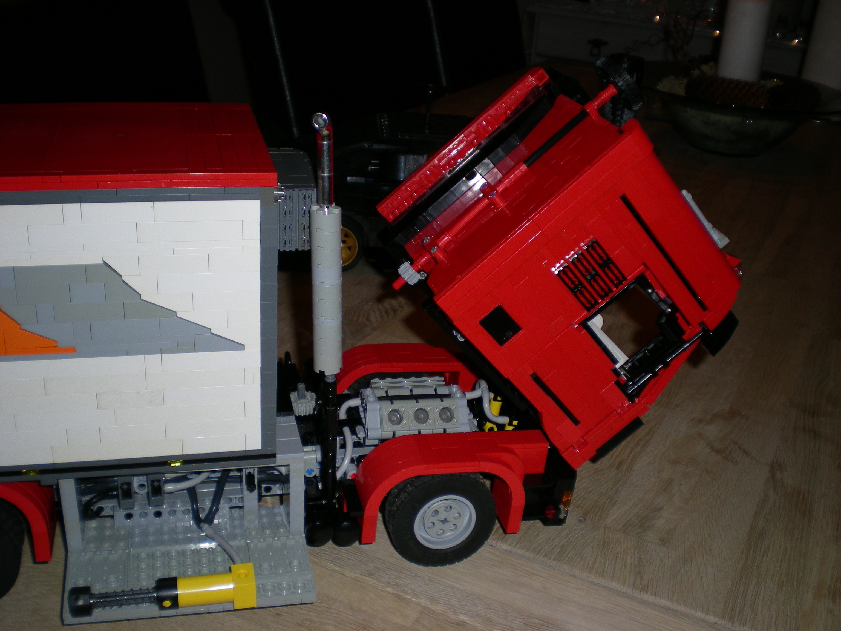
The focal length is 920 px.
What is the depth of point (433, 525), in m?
0.528
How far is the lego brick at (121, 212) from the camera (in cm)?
43.1
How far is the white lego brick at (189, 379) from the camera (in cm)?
47.0
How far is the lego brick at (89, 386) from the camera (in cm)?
45.4
